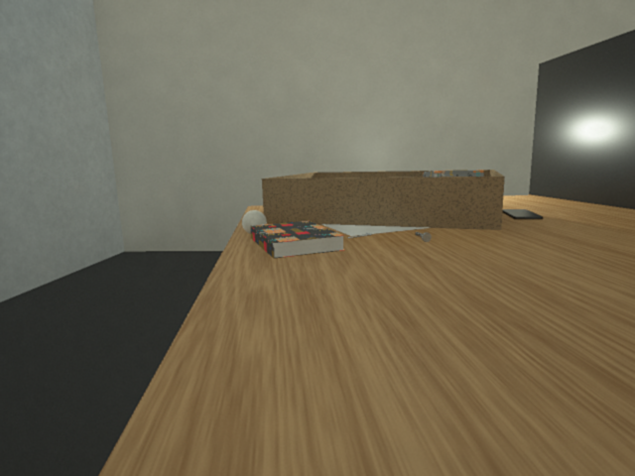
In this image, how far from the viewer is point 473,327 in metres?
0.403

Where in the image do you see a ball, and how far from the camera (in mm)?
[253,219], 901 mm

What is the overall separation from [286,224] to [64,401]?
4.365ft

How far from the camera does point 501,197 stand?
2.912 ft

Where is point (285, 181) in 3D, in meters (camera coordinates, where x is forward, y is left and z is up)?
(1.061, 0.086, 0.149)

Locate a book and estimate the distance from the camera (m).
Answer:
(296, 239), 0.721 m

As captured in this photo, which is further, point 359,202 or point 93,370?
point 93,370

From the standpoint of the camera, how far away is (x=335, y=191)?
1018mm

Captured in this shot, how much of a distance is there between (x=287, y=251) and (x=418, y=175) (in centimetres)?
75.1

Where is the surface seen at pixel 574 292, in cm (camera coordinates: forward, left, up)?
(49.6, -32.0, -6.7)

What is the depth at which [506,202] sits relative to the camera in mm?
1391

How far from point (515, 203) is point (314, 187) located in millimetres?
754

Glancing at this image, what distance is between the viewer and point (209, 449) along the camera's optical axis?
0.243 m

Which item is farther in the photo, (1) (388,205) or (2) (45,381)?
(2) (45,381)

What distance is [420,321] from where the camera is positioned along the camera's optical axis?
1.381 ft

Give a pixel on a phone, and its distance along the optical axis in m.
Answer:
[522,214], 1.065 m

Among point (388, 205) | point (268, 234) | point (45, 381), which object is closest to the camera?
point (268, 234)

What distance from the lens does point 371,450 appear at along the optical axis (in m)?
0.239

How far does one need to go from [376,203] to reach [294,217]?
22.7 cm

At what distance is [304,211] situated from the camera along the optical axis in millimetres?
1059
